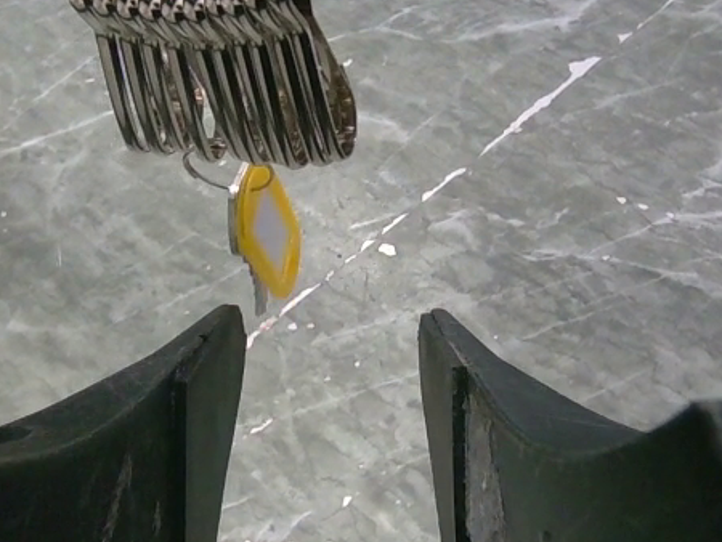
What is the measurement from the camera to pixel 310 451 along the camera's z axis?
0.272 metres

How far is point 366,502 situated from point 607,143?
22.1 centimetres

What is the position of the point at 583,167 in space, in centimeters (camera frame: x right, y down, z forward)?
(11.6, -5.4, 32.9)

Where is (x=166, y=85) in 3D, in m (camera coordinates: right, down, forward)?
(-0.045, -0.043, 0.145)

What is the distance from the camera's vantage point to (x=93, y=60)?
0.386m

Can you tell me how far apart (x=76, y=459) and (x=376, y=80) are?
1.077 feet

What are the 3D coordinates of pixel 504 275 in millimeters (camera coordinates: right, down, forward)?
(69, 2, 304)

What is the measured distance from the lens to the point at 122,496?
0.074 m

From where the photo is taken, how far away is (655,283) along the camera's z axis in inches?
11.71

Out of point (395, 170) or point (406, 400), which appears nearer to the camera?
point (406, 400)

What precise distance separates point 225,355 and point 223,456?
0.067 feet

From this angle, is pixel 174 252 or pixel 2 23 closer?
pixel 174 252

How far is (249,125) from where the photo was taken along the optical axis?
0.145m

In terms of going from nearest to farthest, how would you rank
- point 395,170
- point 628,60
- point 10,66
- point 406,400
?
point 406,400 < point 395,170 < point 628,60 < point 10,66

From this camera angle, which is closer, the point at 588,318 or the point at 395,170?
the point at 588,318

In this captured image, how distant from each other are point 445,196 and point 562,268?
0.069 metres

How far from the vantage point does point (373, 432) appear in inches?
10.78

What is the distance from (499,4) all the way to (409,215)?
0.166m

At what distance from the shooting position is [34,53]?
39.2 cm

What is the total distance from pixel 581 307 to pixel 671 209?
7.4 centimetres

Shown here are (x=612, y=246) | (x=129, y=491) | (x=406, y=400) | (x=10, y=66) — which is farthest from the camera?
(x=10, y=66)

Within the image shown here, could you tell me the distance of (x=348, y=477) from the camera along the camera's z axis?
26.6 centimetres

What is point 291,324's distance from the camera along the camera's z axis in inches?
11.74
